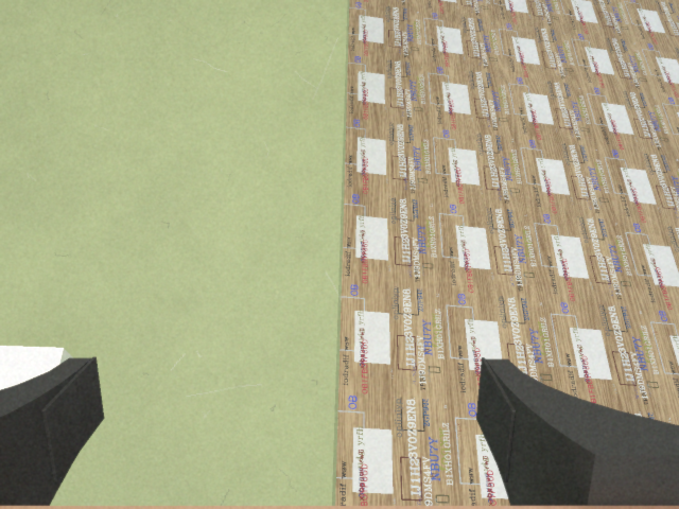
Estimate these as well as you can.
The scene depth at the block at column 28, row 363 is twenty-five centimetres.
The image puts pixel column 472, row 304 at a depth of one hundred twenty centimetres.
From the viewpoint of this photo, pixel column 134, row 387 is twenty-seven centimetres away.
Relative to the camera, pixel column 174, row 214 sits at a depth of thirty-two centimetres.
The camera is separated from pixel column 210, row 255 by thirty-one centimetres.
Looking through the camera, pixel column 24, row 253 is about thirty centimetres away.
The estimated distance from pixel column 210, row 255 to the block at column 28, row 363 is eleven centimetres.
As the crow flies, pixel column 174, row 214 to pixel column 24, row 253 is eight centimetres.
